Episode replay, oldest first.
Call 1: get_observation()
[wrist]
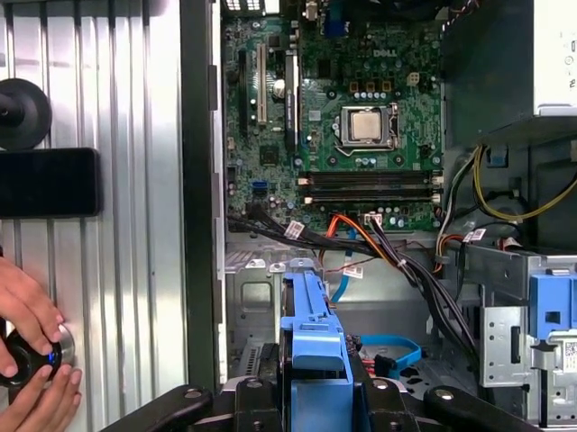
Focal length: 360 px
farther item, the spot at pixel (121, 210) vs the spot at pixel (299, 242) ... The spot at pixel (121, 210)
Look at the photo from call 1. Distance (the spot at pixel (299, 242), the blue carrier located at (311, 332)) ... 21 centimetres
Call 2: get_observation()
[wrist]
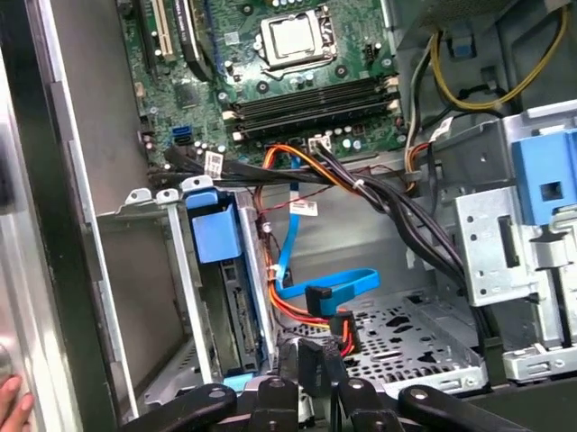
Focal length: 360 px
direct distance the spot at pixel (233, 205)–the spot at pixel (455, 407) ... 15 centimetres
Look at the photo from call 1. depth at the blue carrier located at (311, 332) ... 13 centimetres
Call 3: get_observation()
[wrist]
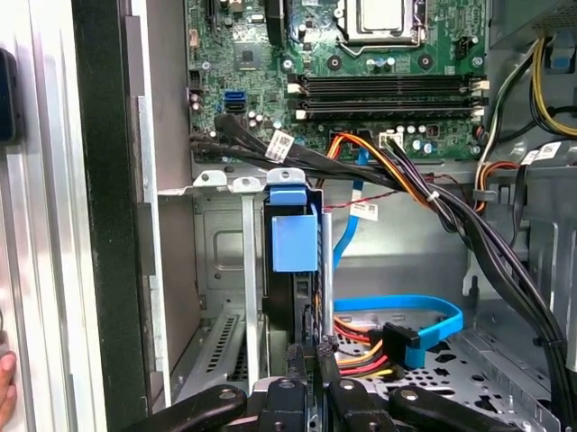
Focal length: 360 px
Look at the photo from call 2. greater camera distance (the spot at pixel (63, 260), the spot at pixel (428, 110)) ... The spot at pixel (428, 110)
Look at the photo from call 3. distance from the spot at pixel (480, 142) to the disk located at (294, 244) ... 22 centimetres
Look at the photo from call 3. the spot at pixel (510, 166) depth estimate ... 27 centimetres
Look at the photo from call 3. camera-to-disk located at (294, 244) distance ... 16 centimetres
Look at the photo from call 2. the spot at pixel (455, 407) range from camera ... 10 centimetres
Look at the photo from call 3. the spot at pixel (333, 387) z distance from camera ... 11 centimetres
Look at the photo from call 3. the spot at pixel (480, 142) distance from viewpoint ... 30 centimetres
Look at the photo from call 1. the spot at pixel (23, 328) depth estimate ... 37 centimetres
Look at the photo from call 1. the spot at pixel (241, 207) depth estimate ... 40 centimetres
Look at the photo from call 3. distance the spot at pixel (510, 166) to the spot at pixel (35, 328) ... 44 centimetres
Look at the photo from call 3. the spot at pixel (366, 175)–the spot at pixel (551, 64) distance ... 21 centimetres
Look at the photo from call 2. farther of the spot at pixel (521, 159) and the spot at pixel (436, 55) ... The spot at pixel (436, 55)
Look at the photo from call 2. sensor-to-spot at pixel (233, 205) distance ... 21 centimetres
